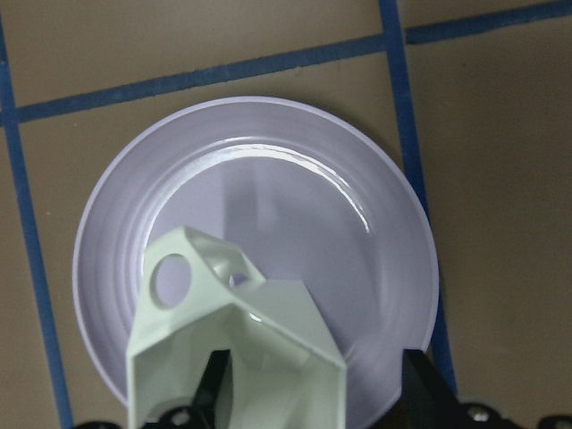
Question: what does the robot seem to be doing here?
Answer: placing or picking up a pale object at a plate

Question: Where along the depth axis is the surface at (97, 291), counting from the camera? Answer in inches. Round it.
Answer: 9 inches

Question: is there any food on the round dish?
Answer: no, there isn't

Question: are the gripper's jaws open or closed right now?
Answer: they look open

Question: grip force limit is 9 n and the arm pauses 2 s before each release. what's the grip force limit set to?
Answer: the grip force limit is 9 n.

